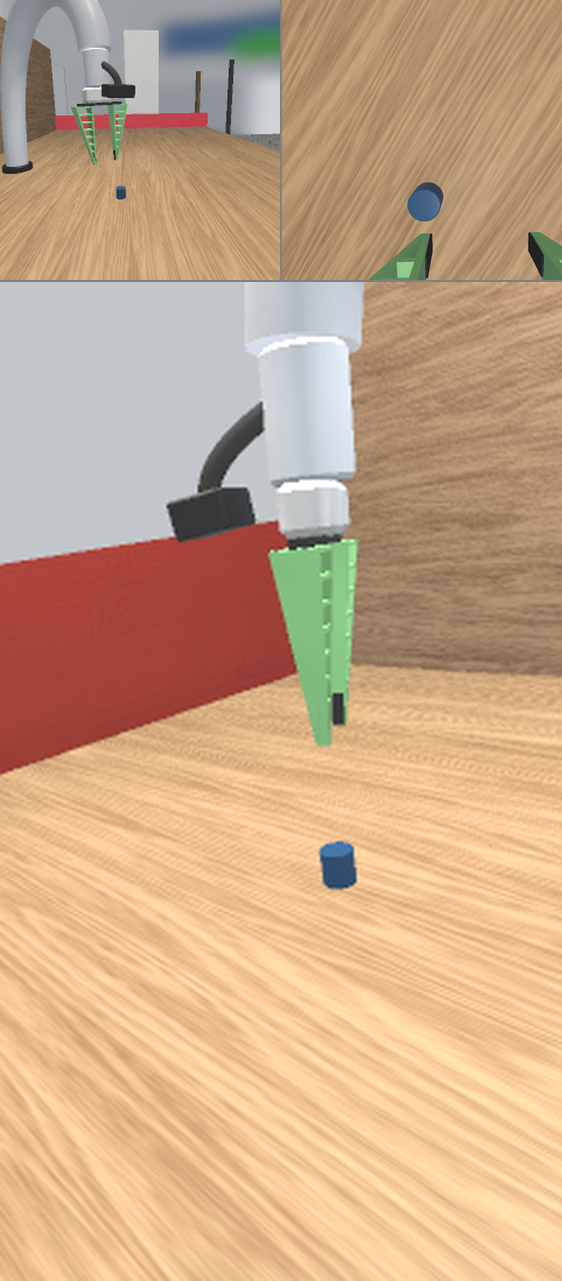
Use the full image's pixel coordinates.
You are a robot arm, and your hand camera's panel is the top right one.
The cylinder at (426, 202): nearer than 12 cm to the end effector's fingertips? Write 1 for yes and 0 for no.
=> 1
